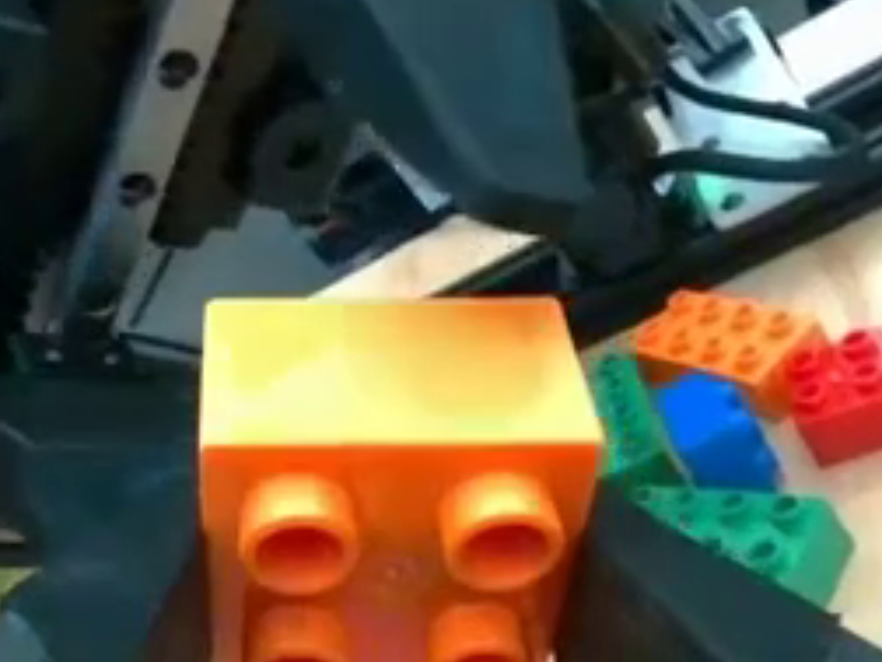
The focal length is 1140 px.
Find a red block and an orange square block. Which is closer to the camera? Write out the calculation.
Red block: at (841, 376), depth ≈ 34.1 cm
Orange square block: at (400, 418), depth ≈ 9.0 cm
Depths: 9.0 < 34.1
Answer: orange square block
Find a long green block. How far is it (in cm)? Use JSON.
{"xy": [771, 530], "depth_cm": 31.3}
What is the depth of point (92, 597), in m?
0.077
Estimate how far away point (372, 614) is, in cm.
9.6
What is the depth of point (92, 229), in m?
0.174
